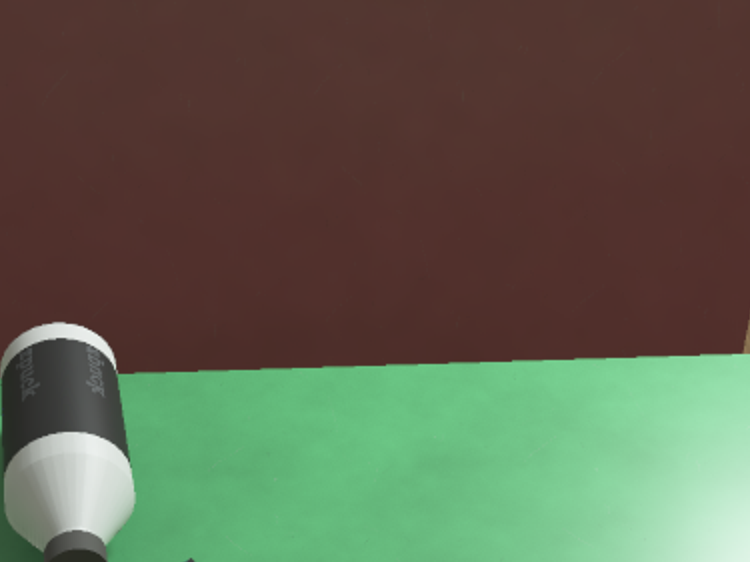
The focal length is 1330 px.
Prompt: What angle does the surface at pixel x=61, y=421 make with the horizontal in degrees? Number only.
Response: 4

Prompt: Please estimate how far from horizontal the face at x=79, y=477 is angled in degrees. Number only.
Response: 35

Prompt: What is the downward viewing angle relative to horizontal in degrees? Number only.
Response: 33

